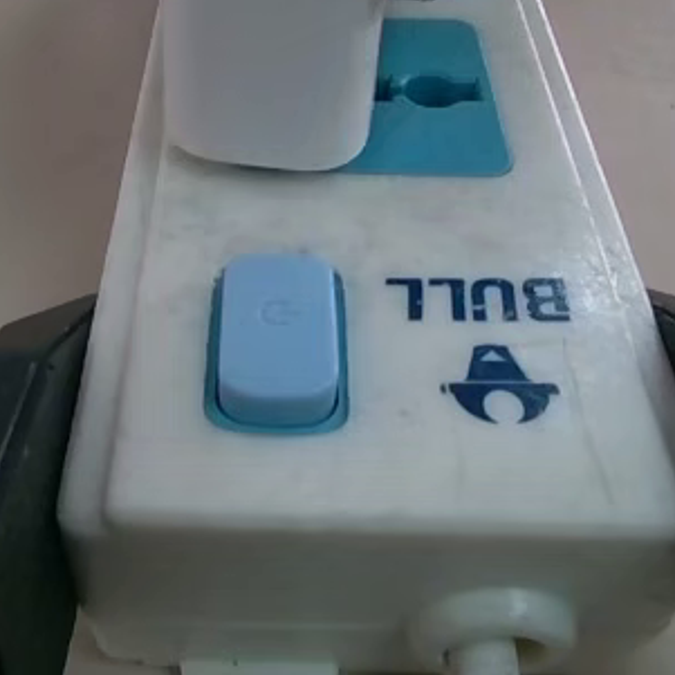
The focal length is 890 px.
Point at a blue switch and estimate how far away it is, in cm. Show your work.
Position in the image: (276, 339)
Opposite edges: (209, 343), (346, 343)
Apparent size = 346 - 209 = 137 px
True size ≈ 1.3 cm
Distance from the camera = focal length · true size / apparent size = 890 · 1.3 / 137 = 8.4 cm
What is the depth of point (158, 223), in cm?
9.9
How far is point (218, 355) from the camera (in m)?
0.084
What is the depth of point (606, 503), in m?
0.075
